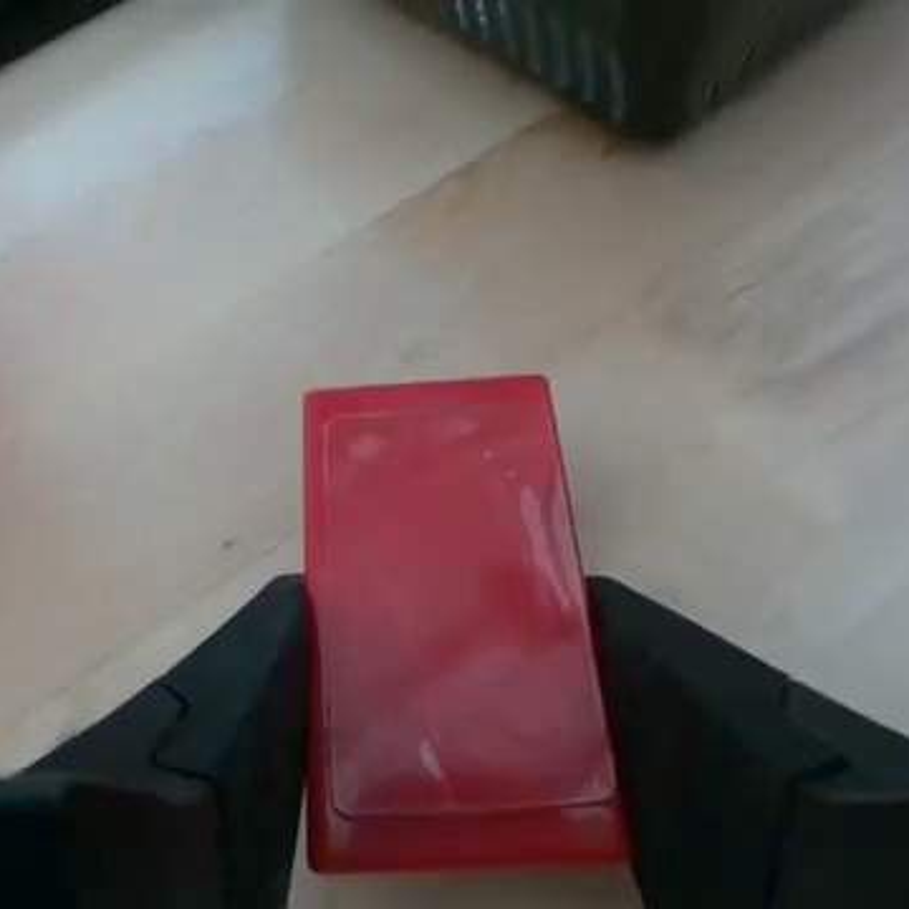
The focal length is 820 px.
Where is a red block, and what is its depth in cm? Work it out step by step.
Pixel: (463, 773)
Opposite edges: (312, 628), (587, 620)
Size in the image = sqrt((587 - 312)^2 + (628 - 620)^2) = 275 px
Real size ≈ 3.1 cm
Depth = focal length * real size / size in the image = 820 * 3.1 / 275 = 9.2 cm
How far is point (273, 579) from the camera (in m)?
0.10
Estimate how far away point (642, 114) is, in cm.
13.1
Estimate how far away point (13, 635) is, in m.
0.12
